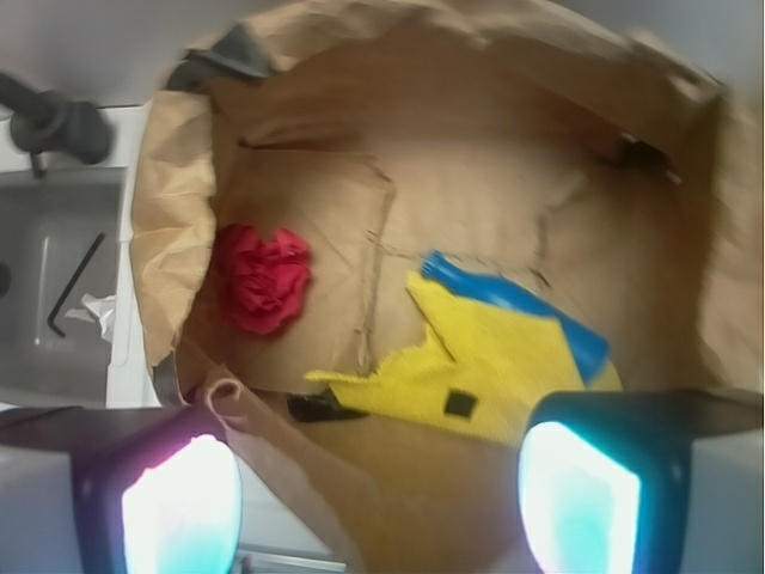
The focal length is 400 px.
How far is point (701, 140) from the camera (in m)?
0.170
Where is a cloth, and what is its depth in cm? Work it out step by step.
Pixel: (487, 361)
Opposite edges: (431, 425), (472, 300)
Apparent size = sqrt((472 - 431)^2 + (425 - 300)^2) = 132 px
Physical size: about 7.7 cm
Distance = focal length * physical size / apparent size = 400 * 7.7 / 132 = 23.3 cm
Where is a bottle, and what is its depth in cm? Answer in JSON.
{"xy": [497, 292], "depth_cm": 22.2}
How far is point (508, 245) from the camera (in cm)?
24.8
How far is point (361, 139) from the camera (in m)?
0.252
